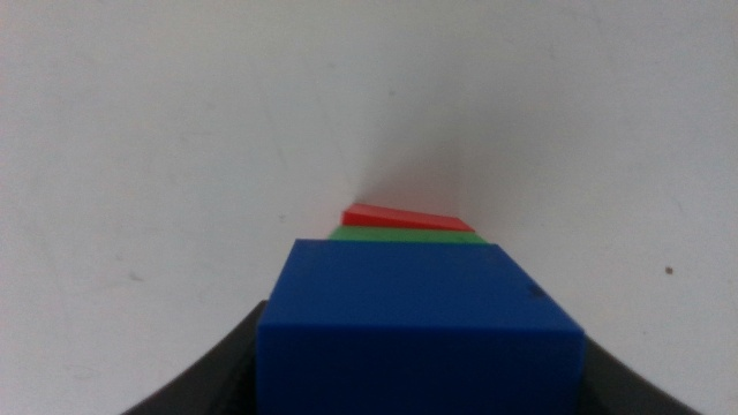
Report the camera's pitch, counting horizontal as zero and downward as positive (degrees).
88 deg
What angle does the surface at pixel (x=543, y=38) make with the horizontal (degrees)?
0 deg
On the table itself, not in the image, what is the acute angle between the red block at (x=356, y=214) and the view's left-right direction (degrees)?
4 deg
